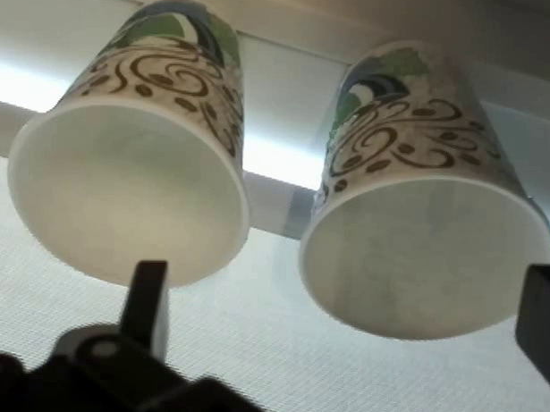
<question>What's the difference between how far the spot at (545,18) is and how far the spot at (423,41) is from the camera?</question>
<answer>8.9 cm</answer>
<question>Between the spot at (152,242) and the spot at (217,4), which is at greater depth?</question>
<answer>the spot at (217,4)</answer>
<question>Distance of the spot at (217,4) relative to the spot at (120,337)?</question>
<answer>23.0 cm</answer>
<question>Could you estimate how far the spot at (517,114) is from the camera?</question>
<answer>33.6 cm</answer>
